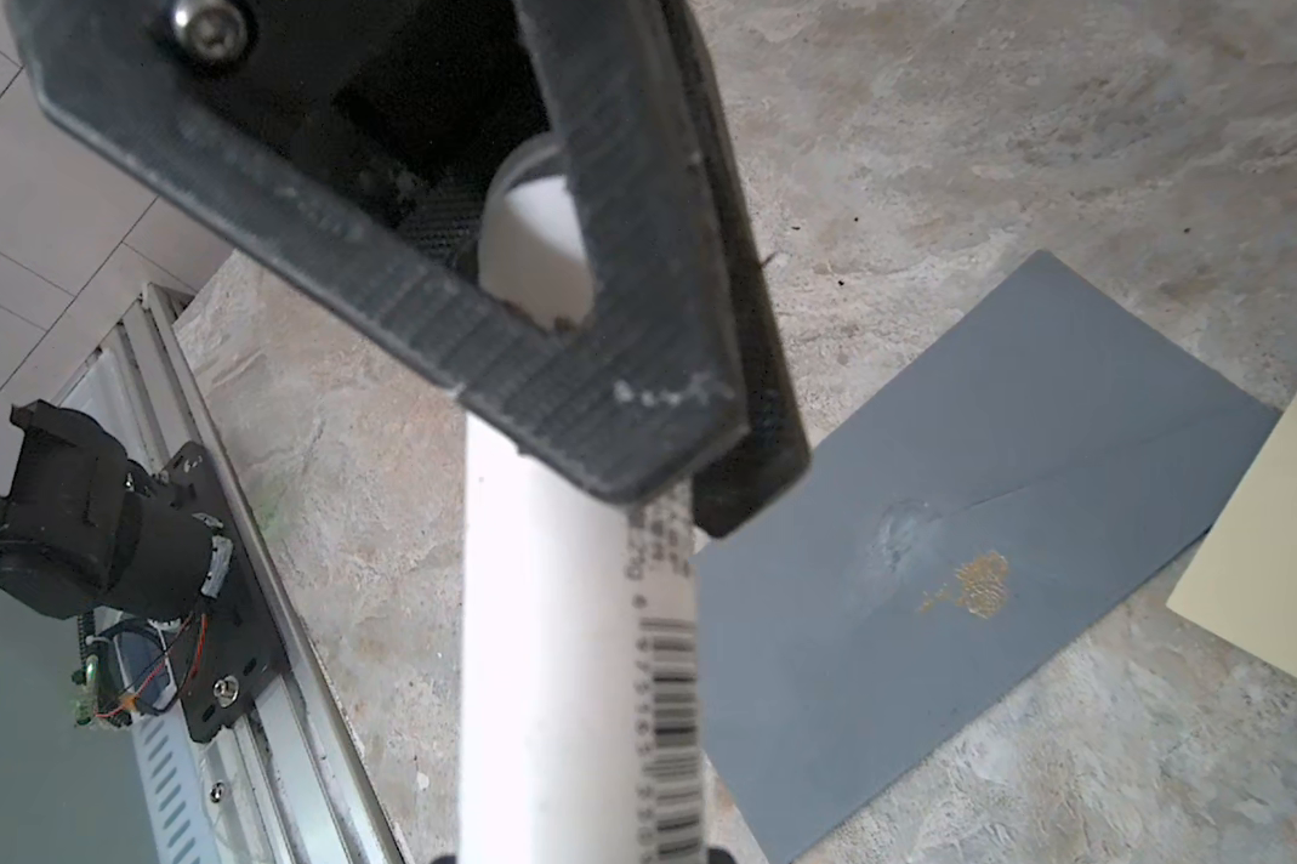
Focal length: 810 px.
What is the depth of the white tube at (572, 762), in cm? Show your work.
True span ≈ 2.3 cm
Edge pixels: (461, 762), (699, 762)
Span in pixels = 699 - 461 = 238 px
Depth = focal length · true span / span in pixels = 810 · 2.3 / 238 = 7.8 cm
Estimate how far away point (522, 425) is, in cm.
7.3
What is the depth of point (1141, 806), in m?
0.250
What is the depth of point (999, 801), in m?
0.268
